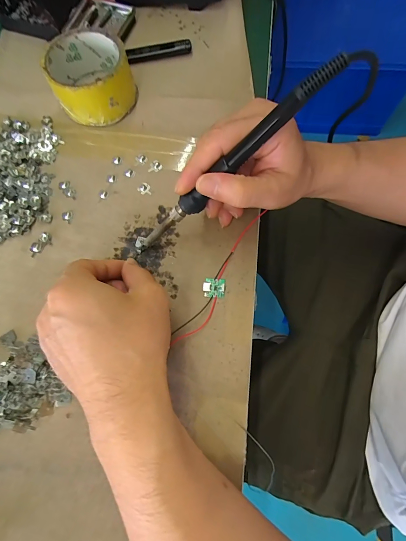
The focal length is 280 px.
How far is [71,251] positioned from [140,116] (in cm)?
17.2

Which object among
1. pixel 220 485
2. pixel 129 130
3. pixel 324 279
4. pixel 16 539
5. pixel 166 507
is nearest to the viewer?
pixel 166 507

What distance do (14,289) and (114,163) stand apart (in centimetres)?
16.0

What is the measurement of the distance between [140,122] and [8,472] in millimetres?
348

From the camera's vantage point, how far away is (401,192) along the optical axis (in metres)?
0.281

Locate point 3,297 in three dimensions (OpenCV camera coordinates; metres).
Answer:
(-0.186, 0.025, 0.266)

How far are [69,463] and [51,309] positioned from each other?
0.456 ft

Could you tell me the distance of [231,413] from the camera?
9.13 inches

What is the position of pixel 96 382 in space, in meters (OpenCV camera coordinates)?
(-0.063, 0.067, 0.169)

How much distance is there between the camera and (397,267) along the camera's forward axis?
1.194ft

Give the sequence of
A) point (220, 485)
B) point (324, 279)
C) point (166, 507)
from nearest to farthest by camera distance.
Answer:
point (166, 507) → point (220, 485) → point (324, 279)

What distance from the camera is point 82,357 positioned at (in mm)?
173

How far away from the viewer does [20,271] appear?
0.894ft

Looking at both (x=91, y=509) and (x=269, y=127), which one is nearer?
(x=269, y=127)

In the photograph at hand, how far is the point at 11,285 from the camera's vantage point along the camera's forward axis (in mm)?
269

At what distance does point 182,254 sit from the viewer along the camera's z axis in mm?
274

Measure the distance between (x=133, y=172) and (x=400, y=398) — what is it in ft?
1.191

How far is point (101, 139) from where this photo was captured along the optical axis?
1.034 feet

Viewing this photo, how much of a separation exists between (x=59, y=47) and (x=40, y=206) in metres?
0.172

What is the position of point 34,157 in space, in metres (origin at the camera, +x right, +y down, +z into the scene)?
(-0.180, -0.120, 0.304)

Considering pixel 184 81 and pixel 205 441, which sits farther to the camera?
pixel 184 81

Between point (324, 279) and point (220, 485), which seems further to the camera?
point (324, 279)

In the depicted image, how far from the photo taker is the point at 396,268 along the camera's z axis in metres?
0.364
